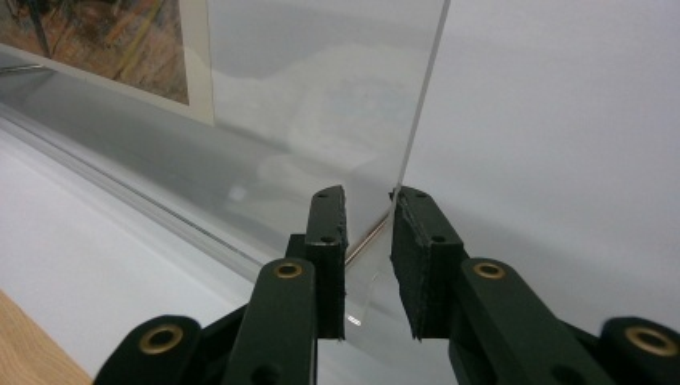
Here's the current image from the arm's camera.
> Which is nearer in depth, pixel column 461, row 18 or pixel column 443, row 284?
(1) pixel column 443, row 284
(2) pixel column 461, row 18
1
> how far away is pixel column 666, row 111 from pixel column 599, row 281
(1) 0.58 m
(2) 0.12 m
(3) 0.20 m
(4) 0.34 m
2
> Which is the closer of the two, pixel column 438, row 90 or pixel column 599, row 281?
(1) pixel column 438, row 90
(2) pixel column 599, row 281
2
> camera to pixel column 175, row 291 distance pls
(1) 0.17 m
(2) 0.08 m
1
> What's the extra depth of pixel column 666, row 111 beyond pixel column 624, row 209?
(1) 0.02 m
(2) 0.06 m
(3) 0.03 m
(4) 0.09 m
3
> Not the pixel distance, the real one: how far is pixel column 461, row 18 from pixel column 438, row 90?
(1) 0.19 m
(2) 0.09 m
2
> What is the Euclidean distance between pixel column 175, row 291 and pixel column 443, row 284?
(1) 0.24 m
(2) 0.41 m
(3) 0.08 m
(4) 0.14 m
4
